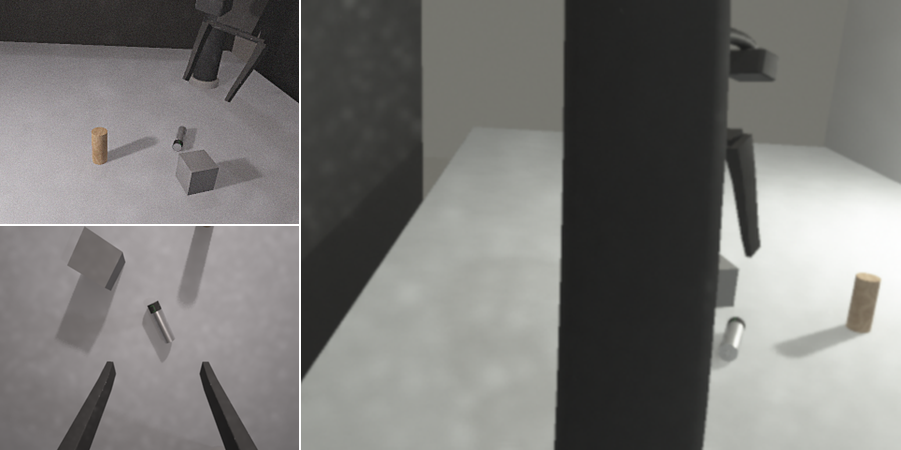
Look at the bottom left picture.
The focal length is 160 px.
> Looking at this frame, how far are the fingertips from the block? Tell me briefly.
Looks like 14.1 cm.
> Looking at this frame, how far are the fingertips from the battery? Tell me briefly.
Looks like 9.8 cm.
